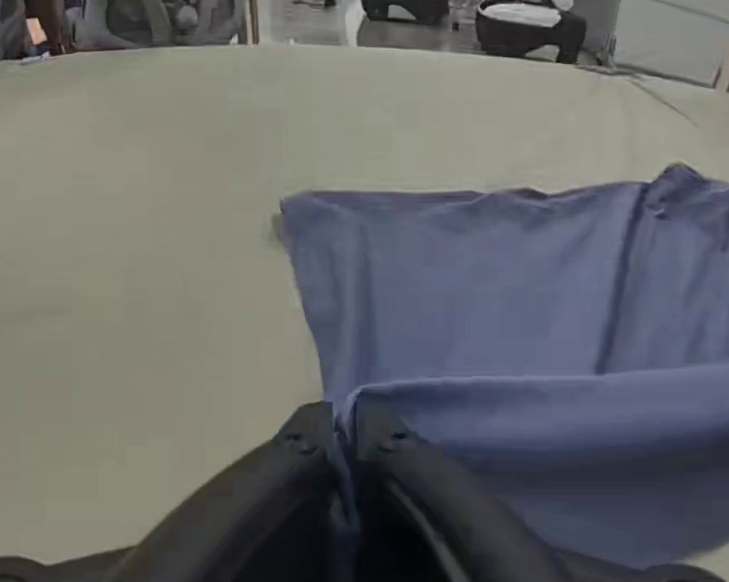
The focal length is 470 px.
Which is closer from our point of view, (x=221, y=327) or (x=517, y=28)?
(x=221, y=327)

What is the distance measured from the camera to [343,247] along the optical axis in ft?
1.260

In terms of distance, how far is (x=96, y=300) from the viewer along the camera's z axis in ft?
1.050

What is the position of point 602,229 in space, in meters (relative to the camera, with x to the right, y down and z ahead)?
(0.231, -0.052, 0.421)

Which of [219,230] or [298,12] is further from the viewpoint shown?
[298,12]

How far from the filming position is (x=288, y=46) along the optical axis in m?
0.855

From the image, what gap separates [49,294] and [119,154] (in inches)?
9.39

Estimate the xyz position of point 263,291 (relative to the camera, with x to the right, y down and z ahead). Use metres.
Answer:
(-0.074, 0.001, 0.346)

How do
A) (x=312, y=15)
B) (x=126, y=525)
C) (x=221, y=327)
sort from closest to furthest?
(x=126, y=525), (x=221, y=327), (x=312, y=15)

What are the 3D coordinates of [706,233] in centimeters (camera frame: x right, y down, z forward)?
(36.8, -4.5, 42.4)

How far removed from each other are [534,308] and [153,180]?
0.383m

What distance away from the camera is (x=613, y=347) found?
32.2 centimetres

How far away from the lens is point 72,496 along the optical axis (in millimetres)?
213

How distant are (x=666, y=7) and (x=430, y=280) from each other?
11.002 feet

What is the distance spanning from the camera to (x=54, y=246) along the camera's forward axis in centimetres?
35.9

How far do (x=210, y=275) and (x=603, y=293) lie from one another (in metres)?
0.312

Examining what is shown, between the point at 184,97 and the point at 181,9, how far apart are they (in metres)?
0.588

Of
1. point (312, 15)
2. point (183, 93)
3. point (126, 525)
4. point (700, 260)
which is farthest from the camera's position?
point (312, 15)

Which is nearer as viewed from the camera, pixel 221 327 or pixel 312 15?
pixel 221 327

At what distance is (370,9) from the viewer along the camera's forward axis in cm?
319.6

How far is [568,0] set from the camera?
2.464m

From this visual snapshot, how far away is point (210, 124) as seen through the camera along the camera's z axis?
0.554 m

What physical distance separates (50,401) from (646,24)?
3.546 metres
